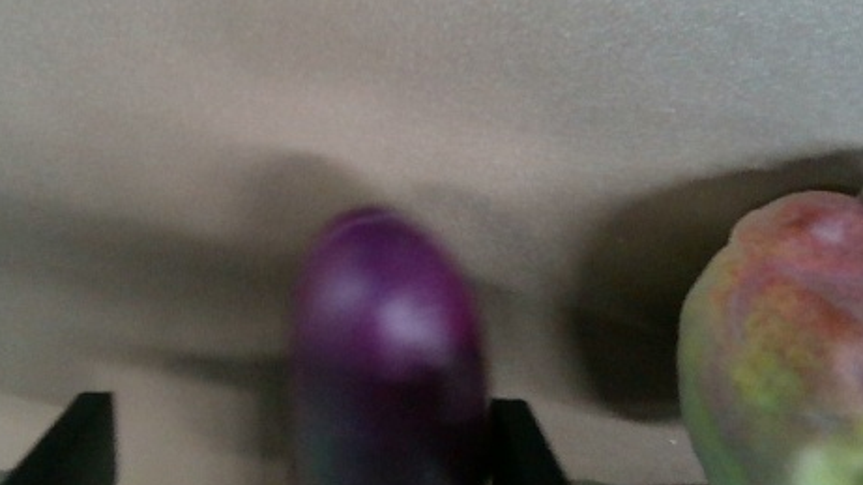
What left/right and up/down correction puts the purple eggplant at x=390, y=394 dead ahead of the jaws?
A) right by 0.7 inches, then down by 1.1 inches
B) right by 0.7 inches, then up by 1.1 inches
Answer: B) right by 0.7 inches, then up by 1.1 inches
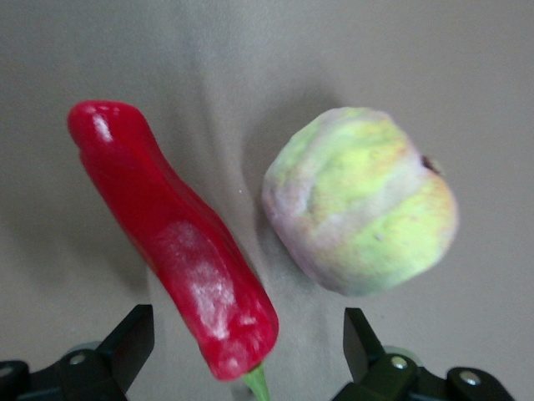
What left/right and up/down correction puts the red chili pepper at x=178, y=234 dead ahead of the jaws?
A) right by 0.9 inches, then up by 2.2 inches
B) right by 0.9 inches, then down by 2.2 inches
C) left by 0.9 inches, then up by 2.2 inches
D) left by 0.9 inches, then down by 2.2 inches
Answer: C) left by 0.9 inches, then up by 2.2 inches
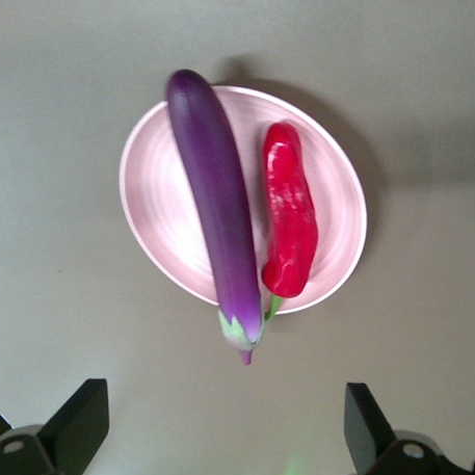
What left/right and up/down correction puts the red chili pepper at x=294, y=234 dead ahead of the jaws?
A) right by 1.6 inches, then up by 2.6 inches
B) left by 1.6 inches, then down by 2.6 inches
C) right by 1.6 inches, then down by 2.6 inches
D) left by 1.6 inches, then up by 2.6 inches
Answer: A) right by 1.6 inches, then up by 2.6 inches
